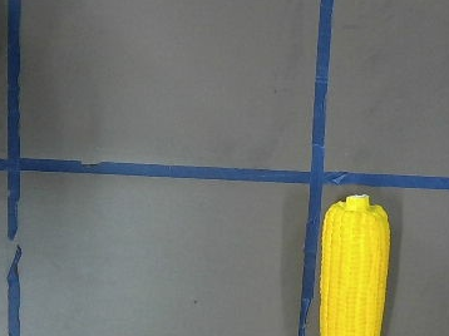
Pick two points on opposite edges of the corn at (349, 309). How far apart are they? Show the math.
Physical size ≈ 4.7 cm
Edge pixels: (321, 308), (383, 311)
Size in pixels = √((383 − 321)² + (311 − 308)²) = 62 px
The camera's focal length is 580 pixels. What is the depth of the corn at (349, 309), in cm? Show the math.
Depth = focal length × physical size / size in pixels = 580 × 4.7 / 62 = 44.0 cm
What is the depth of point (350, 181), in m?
0.464
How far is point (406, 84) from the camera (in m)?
0.453
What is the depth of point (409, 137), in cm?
45.9
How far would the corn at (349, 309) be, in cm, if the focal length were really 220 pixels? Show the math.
Depth = focal length × physical size / size in pixels = 220 × 4.7 / 62 = 16.7 cm
